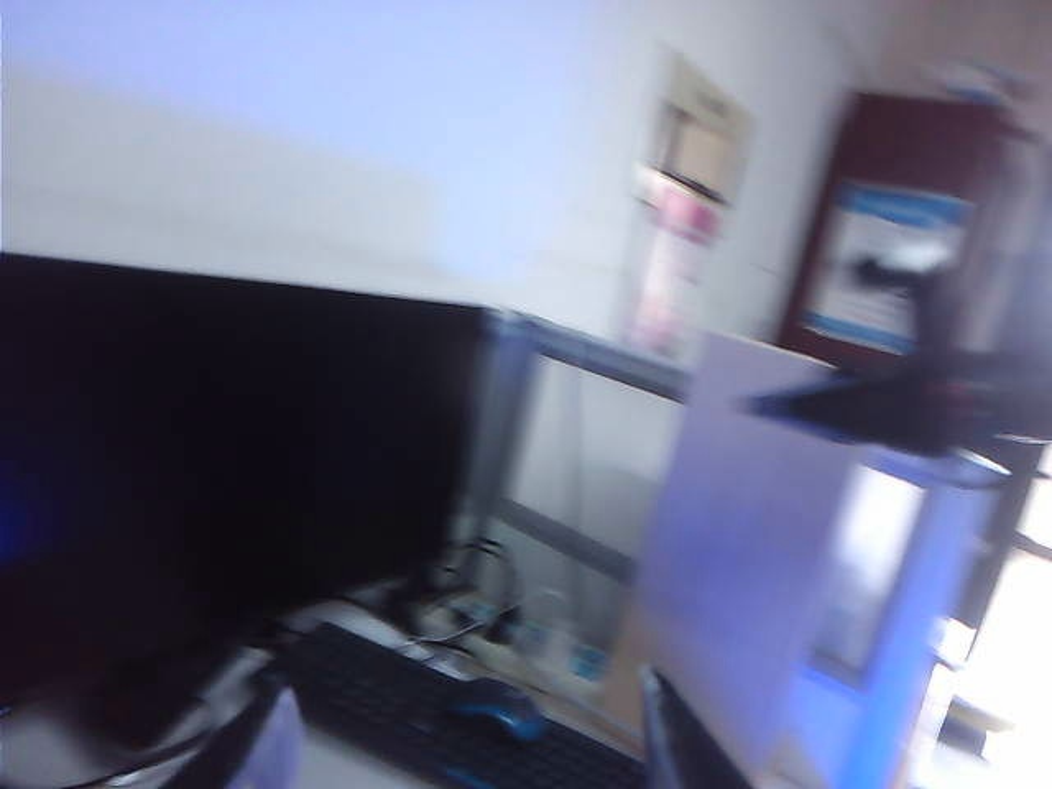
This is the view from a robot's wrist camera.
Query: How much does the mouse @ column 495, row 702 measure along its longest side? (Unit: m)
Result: 0.093 meters
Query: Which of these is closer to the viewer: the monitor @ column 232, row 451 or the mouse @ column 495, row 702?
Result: The monitor
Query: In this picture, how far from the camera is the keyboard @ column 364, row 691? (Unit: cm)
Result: 73.8 centimeters
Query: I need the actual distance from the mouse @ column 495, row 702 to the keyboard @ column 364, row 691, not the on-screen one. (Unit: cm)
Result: 13.1 centimeters
